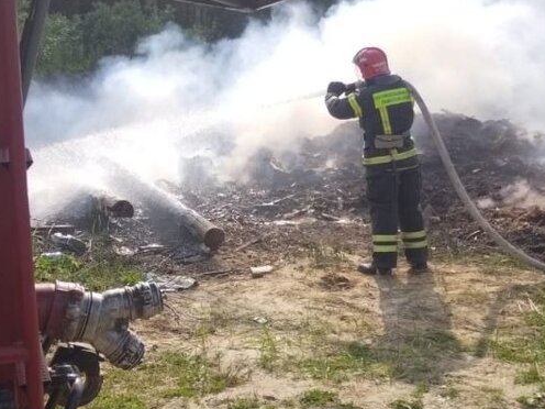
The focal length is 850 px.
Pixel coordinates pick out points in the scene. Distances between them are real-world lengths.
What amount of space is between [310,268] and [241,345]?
2.33 meters

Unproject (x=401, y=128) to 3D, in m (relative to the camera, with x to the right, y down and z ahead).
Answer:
(1.17, -0.69, 7.63)

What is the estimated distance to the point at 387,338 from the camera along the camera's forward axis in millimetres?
5936

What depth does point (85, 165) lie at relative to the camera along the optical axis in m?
10.2

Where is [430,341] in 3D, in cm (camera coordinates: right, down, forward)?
(108, 94, 582)

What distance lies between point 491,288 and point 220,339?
2.59 m

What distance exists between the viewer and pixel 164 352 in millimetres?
5594

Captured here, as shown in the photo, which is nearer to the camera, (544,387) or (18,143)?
(18,143)

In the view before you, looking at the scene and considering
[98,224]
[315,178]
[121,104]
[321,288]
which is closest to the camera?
[321,288]

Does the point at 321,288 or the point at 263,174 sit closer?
the point at 321,288

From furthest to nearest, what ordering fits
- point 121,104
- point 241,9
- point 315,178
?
point 121,104, point 315,178, point 241,9

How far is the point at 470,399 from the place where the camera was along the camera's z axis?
472 centimetres

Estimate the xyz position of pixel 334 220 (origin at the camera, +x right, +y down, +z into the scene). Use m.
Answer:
(0.73, 0.19, 9.95)

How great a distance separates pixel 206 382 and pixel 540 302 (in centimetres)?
309

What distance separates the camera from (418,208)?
784 centimetres

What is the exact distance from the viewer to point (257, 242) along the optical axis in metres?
8.88

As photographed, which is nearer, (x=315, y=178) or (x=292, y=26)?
(x=315, y=178)

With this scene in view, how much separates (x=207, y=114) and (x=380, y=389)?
9298mm

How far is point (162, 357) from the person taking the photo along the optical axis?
5481 mm

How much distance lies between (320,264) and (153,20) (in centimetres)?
1360

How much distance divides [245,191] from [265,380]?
6.11 m

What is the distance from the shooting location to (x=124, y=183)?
9.92m

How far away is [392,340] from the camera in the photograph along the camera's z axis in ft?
19.3
